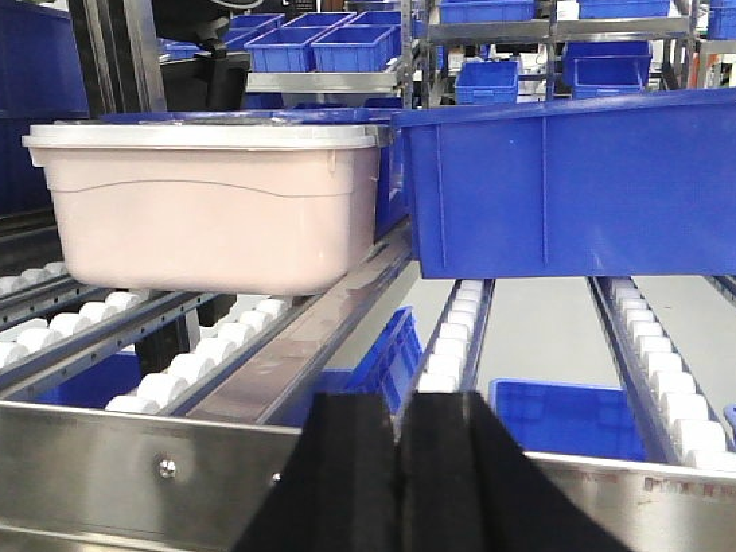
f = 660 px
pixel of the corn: not found
point (374, 449) z-depth (centimetres): 9.8
